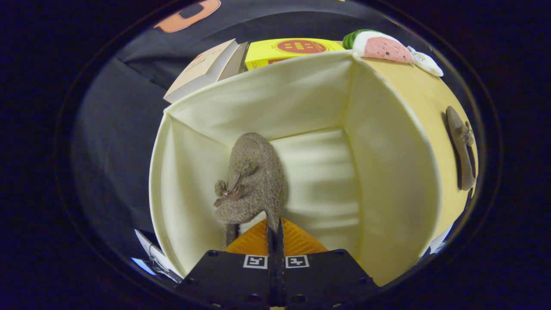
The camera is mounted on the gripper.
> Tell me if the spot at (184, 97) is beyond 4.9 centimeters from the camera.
yes
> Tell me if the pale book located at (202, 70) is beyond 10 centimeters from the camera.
yes
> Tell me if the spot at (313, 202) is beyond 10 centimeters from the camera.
yes
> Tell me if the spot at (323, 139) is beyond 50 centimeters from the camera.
no
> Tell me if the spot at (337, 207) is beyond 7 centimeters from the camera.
yes
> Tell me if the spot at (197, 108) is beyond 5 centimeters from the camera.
yes
